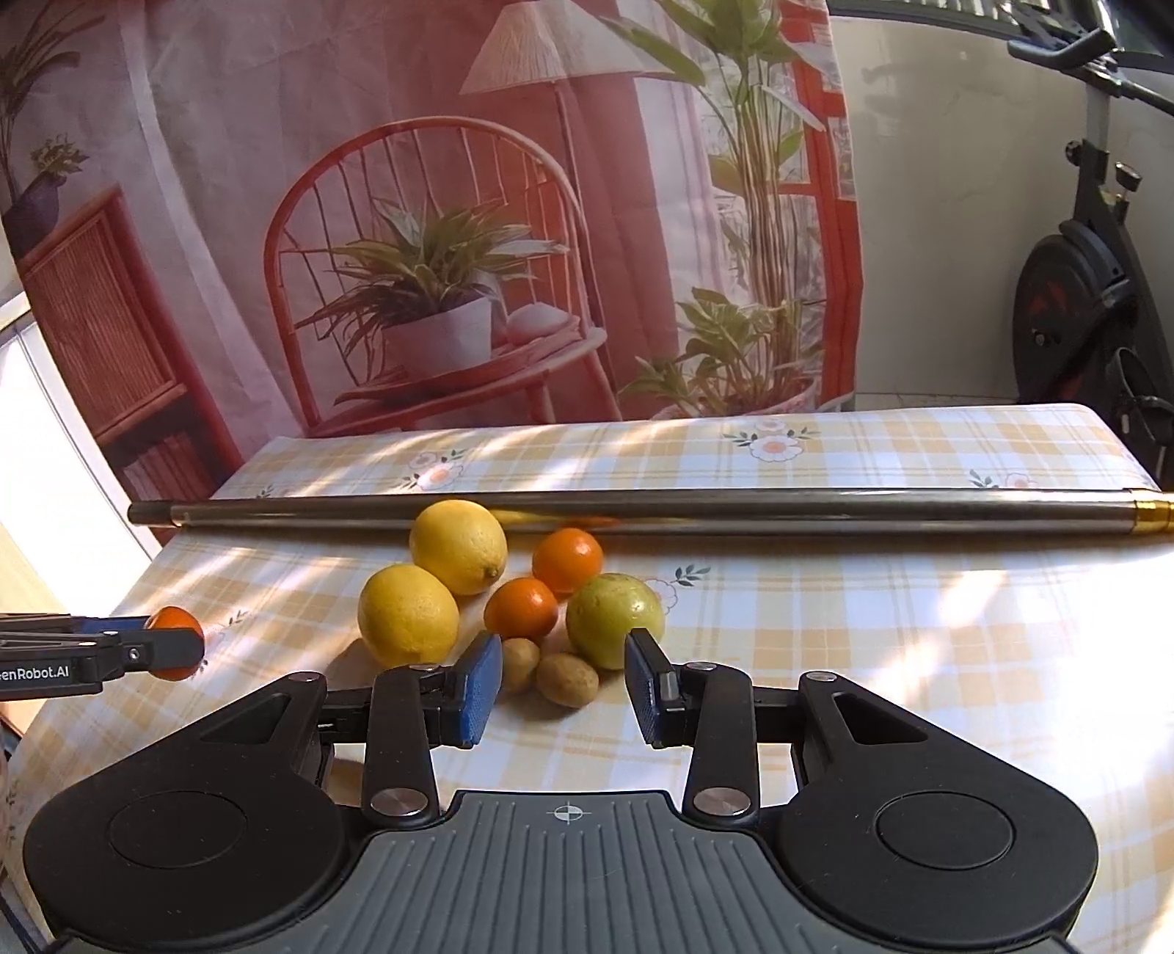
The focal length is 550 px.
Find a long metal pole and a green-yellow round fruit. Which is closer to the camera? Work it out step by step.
Long metal pole: at (784, 511), depth: about 29.4 cm
Green-yellow round fruit: at (613, 604), depth: about 24.9 cm
Comparison: 24.9 < 29.4
Closer: green-yellow round fruit
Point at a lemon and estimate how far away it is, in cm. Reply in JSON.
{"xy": [409, 621], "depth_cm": 26.4}
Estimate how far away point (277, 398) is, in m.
0.649
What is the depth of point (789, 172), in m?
0.666
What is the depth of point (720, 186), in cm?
66.0
